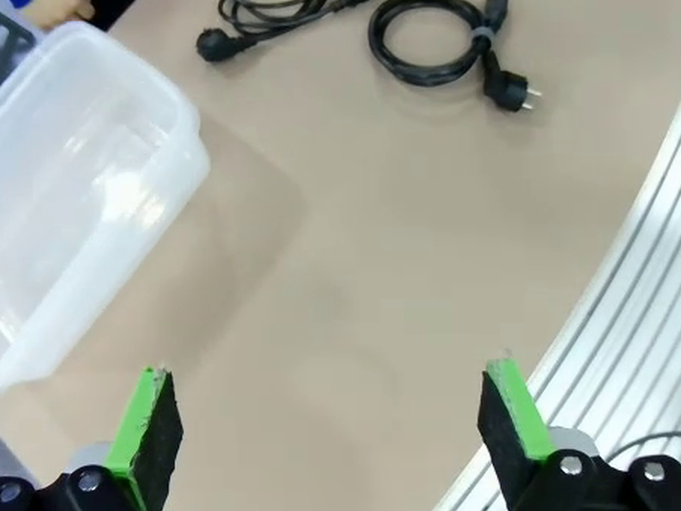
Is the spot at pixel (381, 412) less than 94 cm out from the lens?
Yep
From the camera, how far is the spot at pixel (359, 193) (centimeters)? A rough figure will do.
I'd estimate 50 cm.
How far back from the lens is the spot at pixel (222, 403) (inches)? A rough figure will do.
Maybe 19 in.
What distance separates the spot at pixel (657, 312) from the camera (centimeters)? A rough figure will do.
That's 59 cm.
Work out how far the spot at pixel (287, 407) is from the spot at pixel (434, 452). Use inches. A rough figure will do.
Approximately 5 in.
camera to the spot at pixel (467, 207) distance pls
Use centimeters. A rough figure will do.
Around 49 cm.
